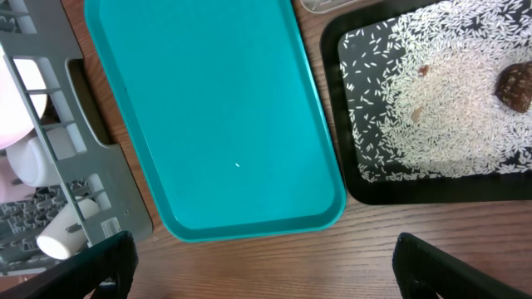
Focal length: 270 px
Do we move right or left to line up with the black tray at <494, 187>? Right.
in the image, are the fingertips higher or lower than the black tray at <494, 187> Lower.
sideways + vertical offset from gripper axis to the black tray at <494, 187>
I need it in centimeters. Right 21.8 cm and down 6.8 cm.
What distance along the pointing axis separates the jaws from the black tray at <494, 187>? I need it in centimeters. Approx. 14.5 cm.
